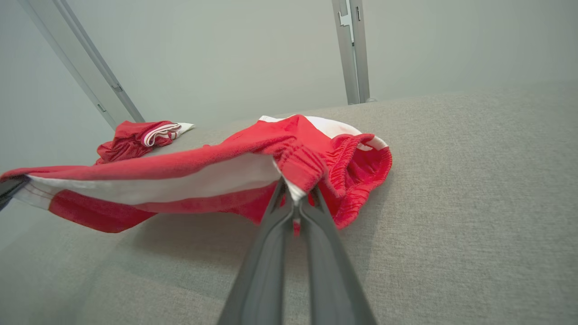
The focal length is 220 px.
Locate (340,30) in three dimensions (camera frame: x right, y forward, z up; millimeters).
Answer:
(148, 625, 373)

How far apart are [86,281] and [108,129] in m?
0.930

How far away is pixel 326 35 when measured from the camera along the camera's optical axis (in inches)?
25.17

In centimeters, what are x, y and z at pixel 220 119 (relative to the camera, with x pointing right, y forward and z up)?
(-28.8, 93.5, 17.7)

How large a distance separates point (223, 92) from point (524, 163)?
0.851 meters

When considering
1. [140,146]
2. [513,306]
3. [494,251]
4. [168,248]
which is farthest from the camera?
[140,146]

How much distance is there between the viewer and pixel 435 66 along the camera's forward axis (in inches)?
24.03

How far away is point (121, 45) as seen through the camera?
85.8cm

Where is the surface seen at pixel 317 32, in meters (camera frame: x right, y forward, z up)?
(0.085, 0.640, 0.377)

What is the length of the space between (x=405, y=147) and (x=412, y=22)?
0.498 m

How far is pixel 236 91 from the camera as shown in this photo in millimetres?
835

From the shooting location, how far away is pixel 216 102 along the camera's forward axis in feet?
2.913

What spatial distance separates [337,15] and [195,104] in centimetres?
63.5

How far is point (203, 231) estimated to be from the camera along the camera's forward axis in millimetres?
250

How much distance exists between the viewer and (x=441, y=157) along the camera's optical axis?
0.777 feet

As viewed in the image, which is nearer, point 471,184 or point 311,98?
point 471,184

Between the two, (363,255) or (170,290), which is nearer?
(363,255)

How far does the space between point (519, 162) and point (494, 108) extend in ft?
0.403

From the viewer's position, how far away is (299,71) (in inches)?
28.39

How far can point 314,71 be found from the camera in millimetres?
708

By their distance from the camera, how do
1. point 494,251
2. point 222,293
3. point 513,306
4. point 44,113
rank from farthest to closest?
point 44,113
point 222,293
point 494,251
point 513,306

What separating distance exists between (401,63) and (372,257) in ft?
2.088

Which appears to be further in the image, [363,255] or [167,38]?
[167,38]
